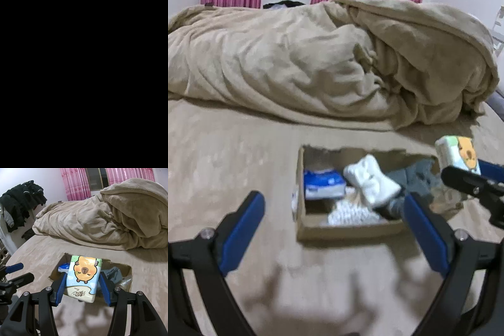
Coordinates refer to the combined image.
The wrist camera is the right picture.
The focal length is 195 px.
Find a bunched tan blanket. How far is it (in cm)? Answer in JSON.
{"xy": [302, 64], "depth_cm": 38.2}
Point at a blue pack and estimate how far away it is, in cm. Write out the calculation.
Pixel: (323, 187)
Endpoints: (304, 185), (346, 185)
Size in the image = 346 - 304 = 42 px
Actual size: about 5.5 cm
Distance = focal length * actual size / size in the image = 195 * 5.5 / 42 = 25.5 cm
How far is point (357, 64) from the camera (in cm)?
39.7
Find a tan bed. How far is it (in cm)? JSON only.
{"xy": [175, 166], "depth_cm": 27.3}
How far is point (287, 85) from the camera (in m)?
0.393
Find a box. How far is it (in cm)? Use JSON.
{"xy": [350, 231], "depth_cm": 21.7}
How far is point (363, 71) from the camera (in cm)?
42.0
